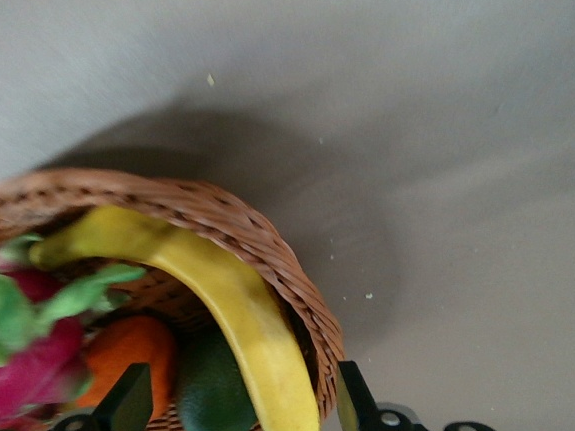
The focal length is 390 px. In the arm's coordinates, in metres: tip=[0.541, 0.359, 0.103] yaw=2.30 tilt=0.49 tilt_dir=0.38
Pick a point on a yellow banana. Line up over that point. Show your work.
Yellow banana: pixel (237, 295)
Going straight down, the gripper lands at: (262, 303)
Error right in the picture ≈ -0.012 m
Error up in the picture ≈ 0.004 m
Picture right, in the arm's axes = (cos(yaw), sin(yaw)) = (cos(2.30), sin(2.30)) = (-0.666, 0.746)
Picture up, in the arm's axes = (-sin(yaw), cos(yaw)) = (-0.746, -0.666)
Move = error right · picture right + error up · picture up = -0.012 · (-0.666, 0.746) + 0.004 · (-0.746, -0.666) = (0.005, -0.012) m
Goal = tip + move = (0.541, 0.359) + (0.005, -0.012) = (0.546, 0.347) m
Length of the move = √(0.005² + (-0.012)²) = 0.013 m
Lined up to begin with (within 0.02 m)? 0.013 < 0.02, so yes
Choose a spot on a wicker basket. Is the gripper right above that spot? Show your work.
Wicker basket: pixel (41, 202)
Going straight down, the gripper lands at: (262, 303)
Error right in the picture ≈ -0.105 m
Error up in the picture ≈ 0.054 m
Picture right, in the arm's axes = (cos(yaw), sin(yaw)) = (cos(2.30), sin(2.30)) = (-0.666, 0.746)
Picture up, in the arm's axes = (-sin(yaw), cos(yaw)) = (-0.746, -0.666)
Move = error right · picture right + error up · picture up = -0.105 · (-0.666, 0.746) + 0.054 · (-0.746, -0.666) = (0.030, -0.114) m
Goal = tip + move = (0.541, 0.359) + (0.030, -0.114) = (0.571, 0.245) m
Length of the move = √(0.030² + (-0.114)²) = 0.118 m
Lined up (within 0.02 m)? 0.118 ≥ 0.02, so no
